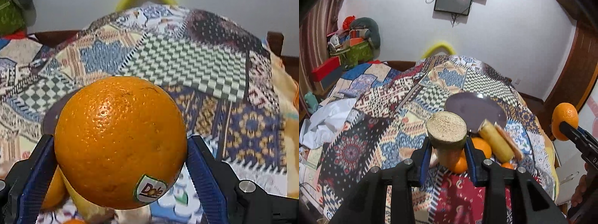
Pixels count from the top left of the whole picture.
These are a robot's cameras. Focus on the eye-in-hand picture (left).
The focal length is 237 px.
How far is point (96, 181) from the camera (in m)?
0.089
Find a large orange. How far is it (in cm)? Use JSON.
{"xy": [120, 141], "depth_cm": 9.0}
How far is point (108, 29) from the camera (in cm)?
61.7
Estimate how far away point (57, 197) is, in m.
0.236
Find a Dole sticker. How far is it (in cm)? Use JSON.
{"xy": [149, 189], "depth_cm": 9.1}
